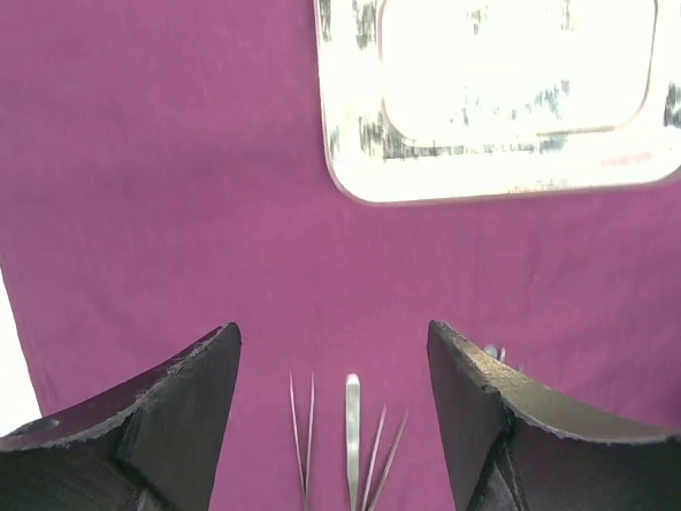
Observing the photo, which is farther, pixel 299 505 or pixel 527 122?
pixel 299 505

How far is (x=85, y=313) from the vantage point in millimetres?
301

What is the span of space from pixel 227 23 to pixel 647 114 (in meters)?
0.268

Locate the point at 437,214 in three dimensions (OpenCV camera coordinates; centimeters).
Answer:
(6.4, -2.7, 29.2)

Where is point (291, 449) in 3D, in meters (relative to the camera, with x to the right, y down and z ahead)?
(-0.037, 0.146, 0.339)

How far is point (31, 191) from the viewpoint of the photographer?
0.911ft

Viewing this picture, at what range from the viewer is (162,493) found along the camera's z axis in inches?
3.44

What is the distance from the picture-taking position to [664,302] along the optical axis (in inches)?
12.54

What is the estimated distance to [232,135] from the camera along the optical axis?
0.895 ft

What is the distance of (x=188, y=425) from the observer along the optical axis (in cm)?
10.0

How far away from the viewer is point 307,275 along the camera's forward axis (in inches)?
11.82

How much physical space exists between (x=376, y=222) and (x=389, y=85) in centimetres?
8.5

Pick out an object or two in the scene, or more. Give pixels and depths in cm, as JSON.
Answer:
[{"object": "tray", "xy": [341, 168], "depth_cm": 28.1}]

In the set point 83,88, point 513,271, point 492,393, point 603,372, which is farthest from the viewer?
point 603,372

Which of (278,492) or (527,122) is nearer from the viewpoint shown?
(527,122)

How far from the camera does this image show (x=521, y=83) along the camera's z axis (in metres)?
0.272

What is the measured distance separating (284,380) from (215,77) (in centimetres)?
20.4

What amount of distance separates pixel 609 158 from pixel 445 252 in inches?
4.88
